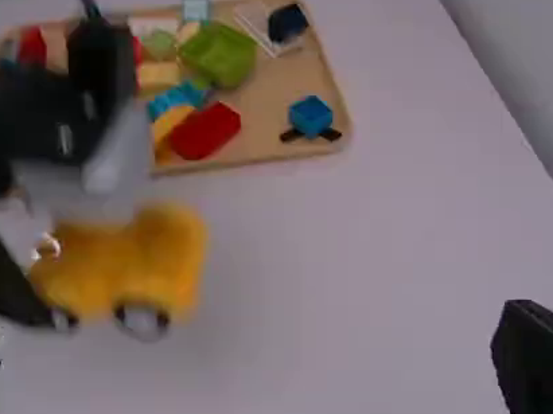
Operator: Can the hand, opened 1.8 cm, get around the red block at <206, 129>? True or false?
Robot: false
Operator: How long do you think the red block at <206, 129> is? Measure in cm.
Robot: 6.8
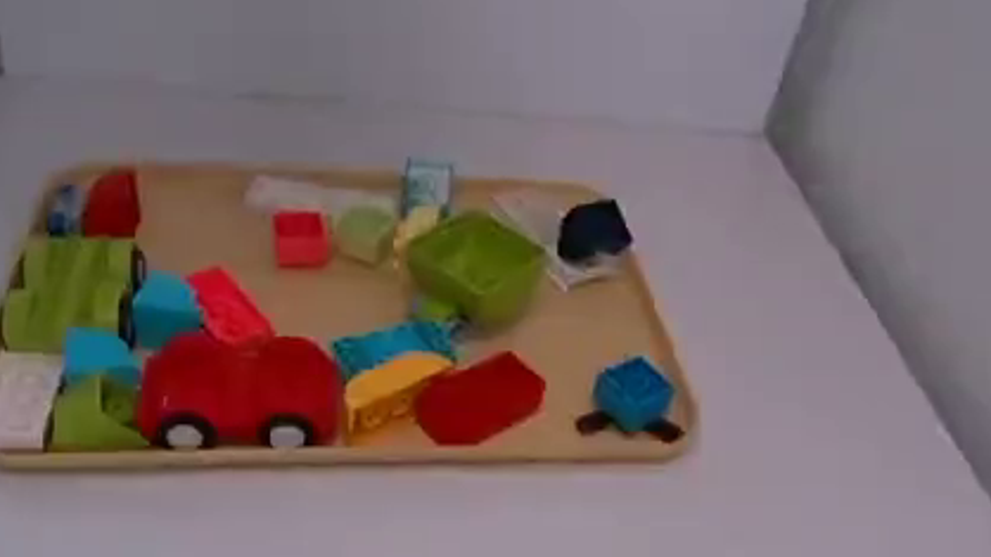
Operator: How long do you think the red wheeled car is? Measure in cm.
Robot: 9.4
